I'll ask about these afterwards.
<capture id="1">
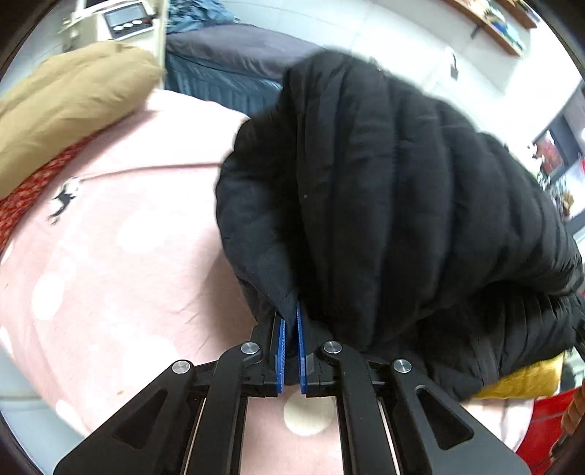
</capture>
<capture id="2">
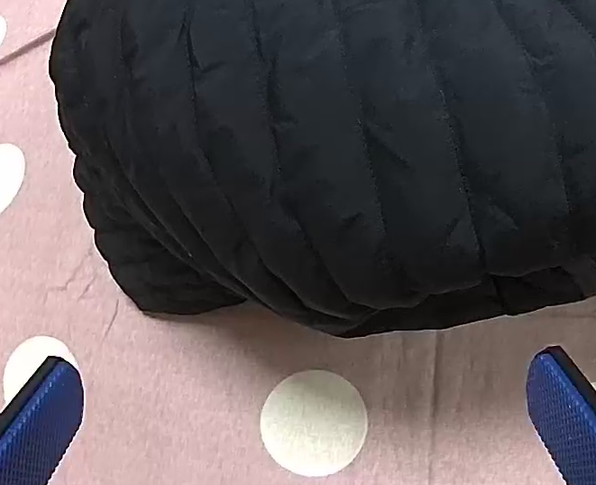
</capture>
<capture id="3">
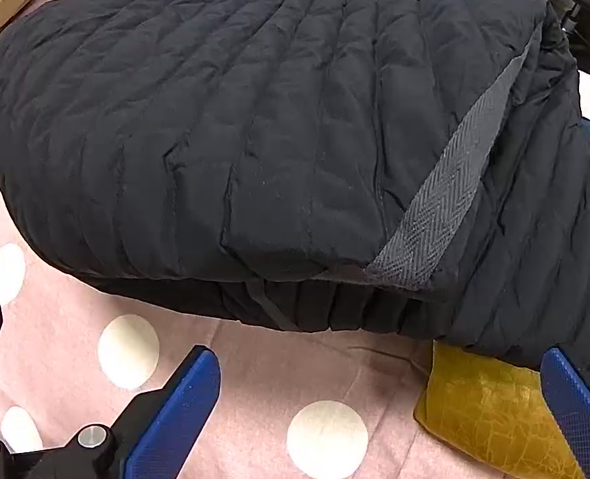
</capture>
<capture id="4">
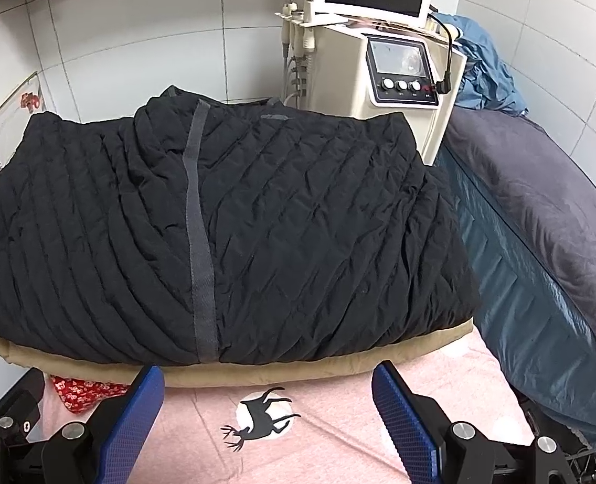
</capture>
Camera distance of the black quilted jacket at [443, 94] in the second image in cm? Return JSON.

{"estimate_cm": 17.4}

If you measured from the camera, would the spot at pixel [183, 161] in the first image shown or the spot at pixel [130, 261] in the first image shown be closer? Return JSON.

{"estimate": "spot at pixel [130, 261] in the first image shown"}

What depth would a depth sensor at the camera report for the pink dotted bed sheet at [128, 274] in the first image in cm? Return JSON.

{"estimate_cm": 22.8}

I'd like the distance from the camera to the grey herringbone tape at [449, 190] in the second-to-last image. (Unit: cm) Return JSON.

{"estimate_cm": 11.8}

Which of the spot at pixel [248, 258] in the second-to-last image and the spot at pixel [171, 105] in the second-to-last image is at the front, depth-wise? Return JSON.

{"estimate": "spot at pixel [248, 258] in the second-to-last image"}

